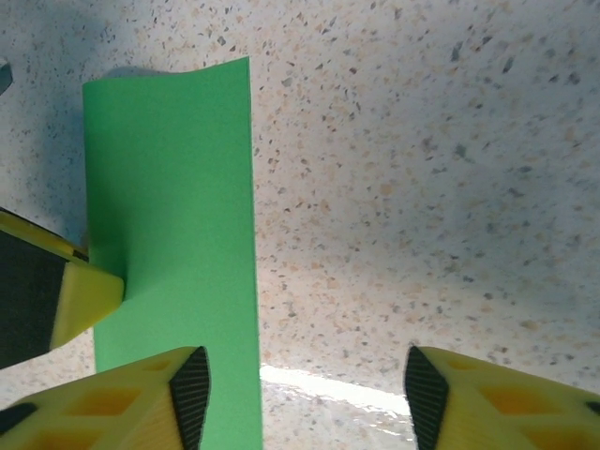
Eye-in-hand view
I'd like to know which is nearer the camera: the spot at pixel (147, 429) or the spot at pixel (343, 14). Pretty sure it's the spot at pixel (147, 429).
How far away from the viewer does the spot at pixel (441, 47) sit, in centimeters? It's roughly 12.0 centimetres from the lens.
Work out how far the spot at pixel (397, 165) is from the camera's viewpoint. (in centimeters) The camera is 12.8 centimetres from the spot at pixel (397, 165).
